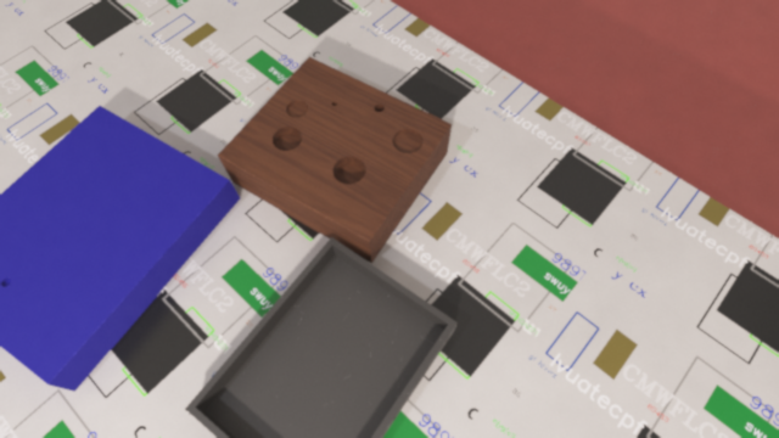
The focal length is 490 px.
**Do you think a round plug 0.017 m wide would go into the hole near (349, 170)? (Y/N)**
Y.

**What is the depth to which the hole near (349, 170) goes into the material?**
0.012 m.

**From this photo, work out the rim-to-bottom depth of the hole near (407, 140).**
0.004 m.

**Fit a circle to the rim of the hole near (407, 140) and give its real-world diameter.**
0.023 m.

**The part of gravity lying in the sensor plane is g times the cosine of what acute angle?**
63°.

